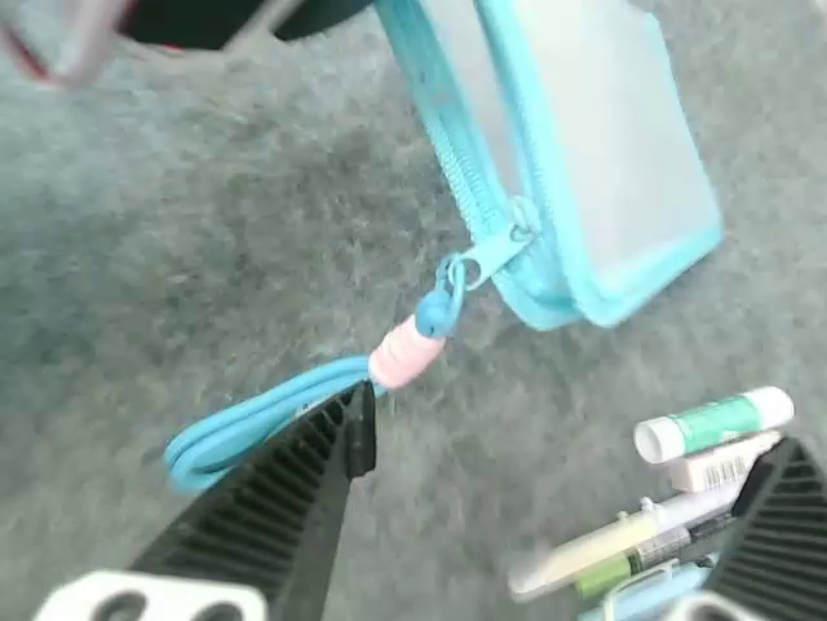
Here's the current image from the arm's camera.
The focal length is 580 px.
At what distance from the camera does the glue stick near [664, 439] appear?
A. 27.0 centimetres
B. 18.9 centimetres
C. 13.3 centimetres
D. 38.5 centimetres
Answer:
A. 27.0 centimetres
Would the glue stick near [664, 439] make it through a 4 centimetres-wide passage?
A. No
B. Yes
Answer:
B. Yes
